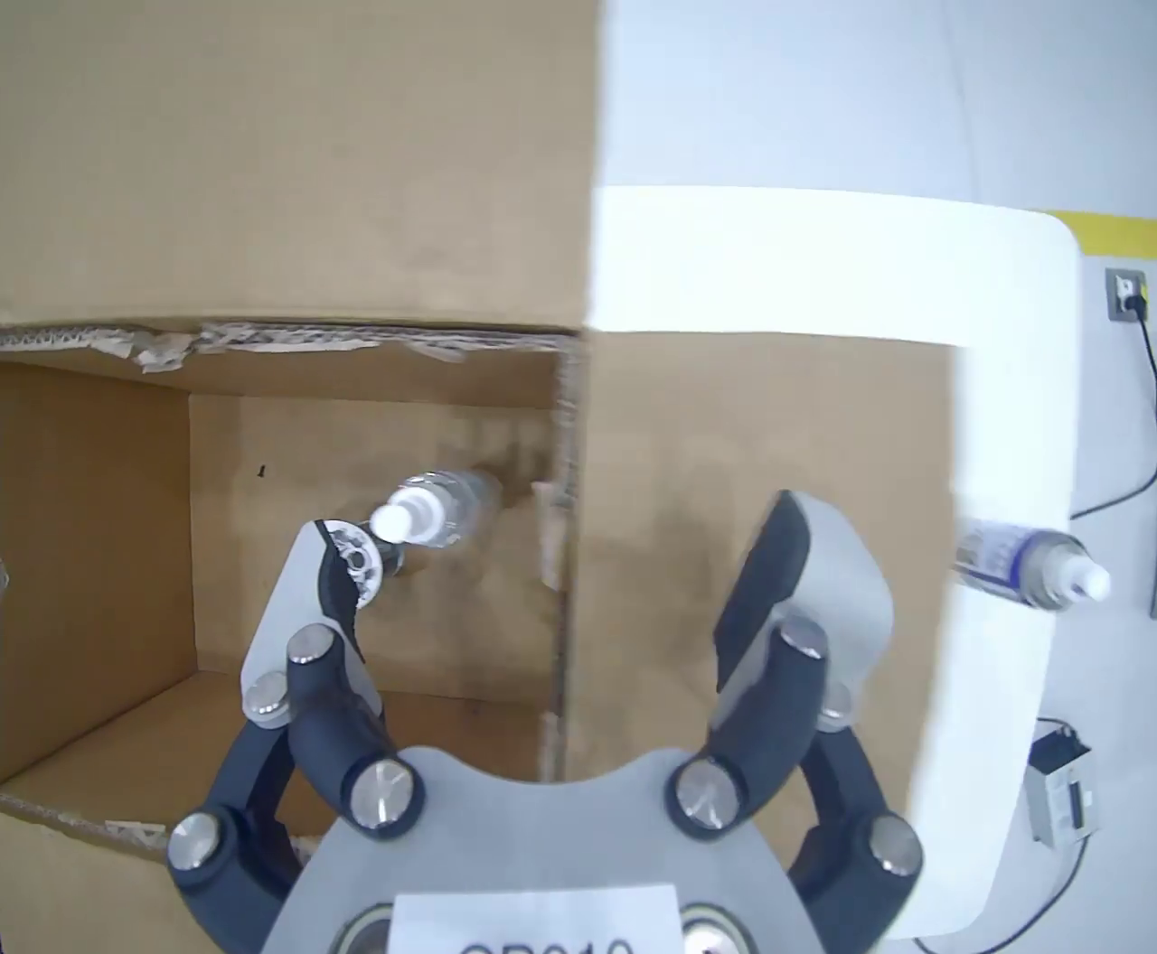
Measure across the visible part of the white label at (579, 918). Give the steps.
Real size ≈ 3.2 cm
Edges: (392, 918), (681, 918)
Size in the image = 681 - 392 = 289 px
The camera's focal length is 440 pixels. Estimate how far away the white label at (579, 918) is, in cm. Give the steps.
Distance = focal length · real size / size in the image = 440 · 3.2 / 289 = 4.9 cm
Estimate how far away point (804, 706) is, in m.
0.066
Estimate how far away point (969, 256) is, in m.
0.299
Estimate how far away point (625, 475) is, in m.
0.150
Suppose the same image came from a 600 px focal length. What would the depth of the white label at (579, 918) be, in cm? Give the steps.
Distance = focal length · real size / size in the image = 600 · 3.2 / 289 = 6.6 cm
